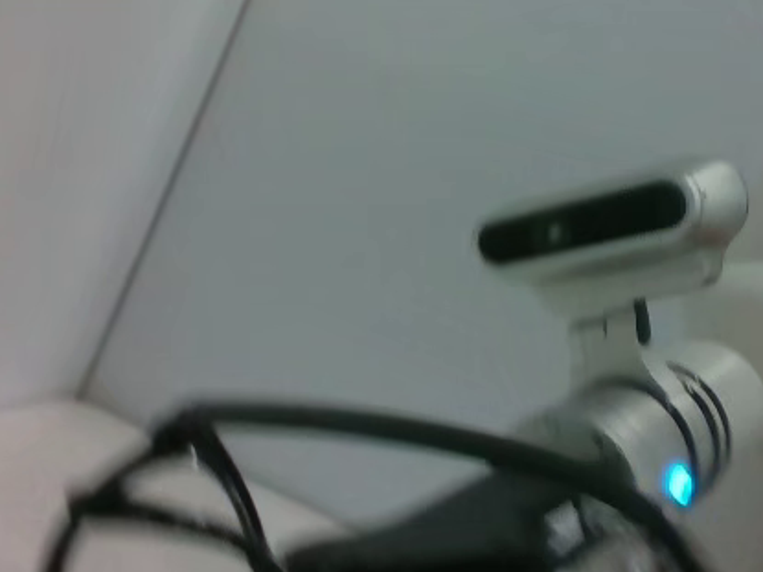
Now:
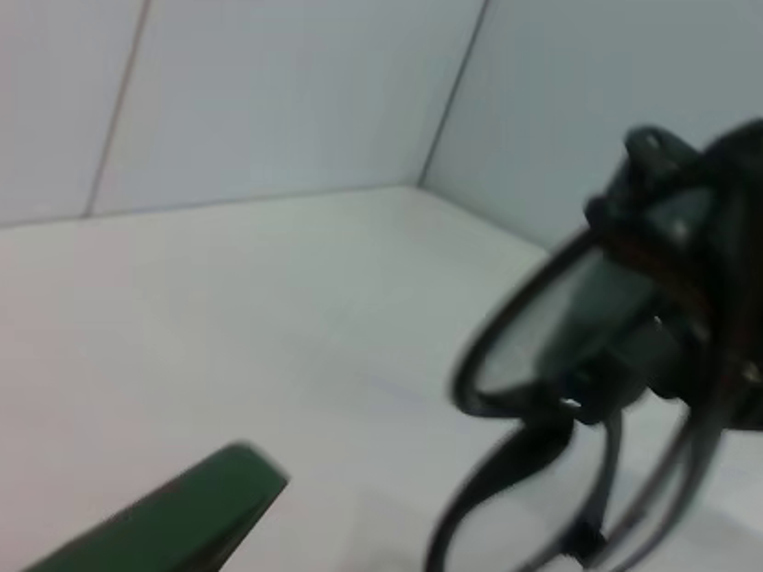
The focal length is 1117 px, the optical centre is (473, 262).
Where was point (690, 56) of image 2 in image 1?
[377, 265]
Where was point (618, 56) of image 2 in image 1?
[303, 262]
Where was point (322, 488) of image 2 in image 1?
out of view
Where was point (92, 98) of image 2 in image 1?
out of view
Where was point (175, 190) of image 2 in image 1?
out of view
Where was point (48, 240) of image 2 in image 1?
out of view
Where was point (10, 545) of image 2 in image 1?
out of view
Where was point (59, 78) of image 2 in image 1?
out of view
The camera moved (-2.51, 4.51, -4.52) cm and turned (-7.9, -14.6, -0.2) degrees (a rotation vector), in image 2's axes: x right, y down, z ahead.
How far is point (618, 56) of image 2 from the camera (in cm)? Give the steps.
Match in image 1: (303, 262)
Lens distortion: small
Without the rotation = (303, 262) rotated by (7.9, 14.6, 0.2) degrees = (590, 107)
Parallax in y = 107 - 56 = 51 px
Pixels from centre = 107 - 262 = -155 px
Depth = (focal length * move down - pixels from centre * move ahead) / parallax = (1117 * 4.51 - (-155) * (-4.52)) / 51 = (5037.67 - 700.6) / 51 = 4337.07 / 51 = 85.0 cm
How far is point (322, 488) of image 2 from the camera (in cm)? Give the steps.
Match in image 1: out of view, so can't triangulate
Depth by eye ≈ 43.0 cm
